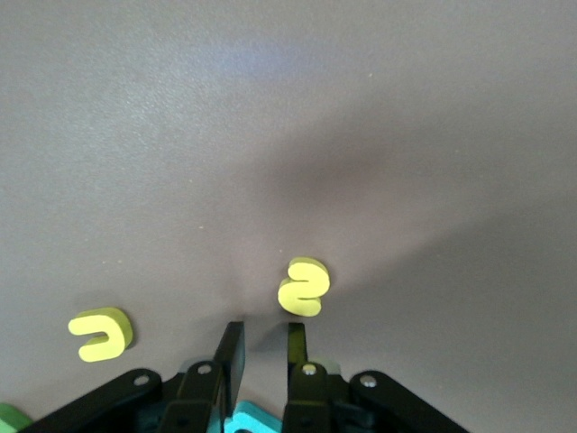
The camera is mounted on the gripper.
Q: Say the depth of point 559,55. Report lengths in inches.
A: That's 5.2 in.
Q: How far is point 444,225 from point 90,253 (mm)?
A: I'd say 158 mm.
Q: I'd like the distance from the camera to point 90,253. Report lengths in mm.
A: It's roughly 158 mm from the lens.
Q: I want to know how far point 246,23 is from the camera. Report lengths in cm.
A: Maybe 13.3 cm.
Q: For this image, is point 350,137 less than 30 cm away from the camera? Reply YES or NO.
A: YES
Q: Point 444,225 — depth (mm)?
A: 149 mm.
